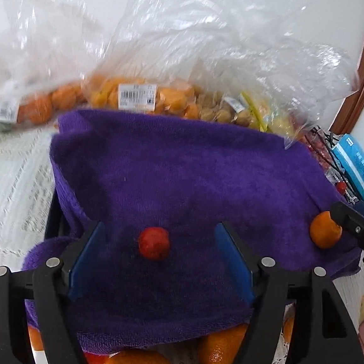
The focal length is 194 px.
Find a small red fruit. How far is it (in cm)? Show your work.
Position in the image: (154, 243)
Edges: (138, 243), (170, 243)
Size in pixels = 170 - 138 = 32 px
Real size: about 2.2 cm
Depth = focal length * real size / size in pixels = 194 * 2.2 / 32 = 13.3 cm
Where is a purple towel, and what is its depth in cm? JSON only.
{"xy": [180, 175], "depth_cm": 20.3}
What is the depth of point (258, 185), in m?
0.215
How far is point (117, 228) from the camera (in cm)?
15.0
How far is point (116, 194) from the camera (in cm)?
17.1
